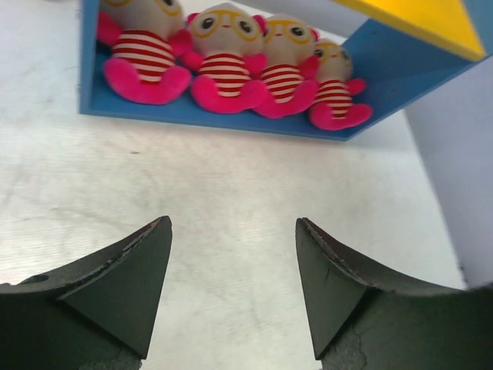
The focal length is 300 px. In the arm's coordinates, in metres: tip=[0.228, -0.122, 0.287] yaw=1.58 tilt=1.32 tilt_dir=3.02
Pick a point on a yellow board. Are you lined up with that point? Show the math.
Yellow board: at (439, 22)
Going straight down, the gripper lands at: (136, 277)
Gap right in the picture ≈ 0.274 m
Gap up in the picture ≈ 0.301 m
Picture right, in the arm's axes = (cos(yaw), sin(yaw)) = (cos(1.58), sin(1.58)) = (-0.009, 1.000)
Picture up, in the arm's axes = (-sin(yaw), cos(yaw)) = (-1.000, -0.009)
Move = gap right * picture right + gap up * picture up = 0.274 * (-0.009, 1.000) + 0.301 * (-1.000, -0.009) = (-0.303, 0.271) m
New position = tip + move = (0.228, -0.122) + (-0.303, 0.271) = (-0.075, 0.149) m
Length of the move = sqrt((-0.303)^2 + 0.271^2) = 0.407 m
Lined up (within 0.02 m)? 0.407 >= 0.02, so no
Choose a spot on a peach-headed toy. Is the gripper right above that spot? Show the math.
Peach-headed toy: at (225, 58)
Going straight down, the gripper lands at: (136, 277)
Gap right in the picture ≈ 0.065 m
Gap up in the picture ≈ 0.310 m
Picture right, in the arm's axes = (cos(yaw), sin(yaw)) = (cos(1.58), sin(1.58)) = (-0.009, 1.000)
Picture up, in the arm's axes = (-sin(yaw), cos(yaw)) = (-1.000, -0.009)
Move = gap right * picture right + gap up * picture up = 0.065 * (-0.009, 1.000) + 0.310 * (-1.000, -0.009) = (-0.311, 0.062) m
New position = tip + move = (0.228, -0.122) + (-0.311, 0.062) = (-0.083, -0.060) m
Length of the move = sqrt((-0.311)^2 + 0.062^2) = 0.317 m
Lined up (within 0.02 m)? 0.317 >= 0.02, so no
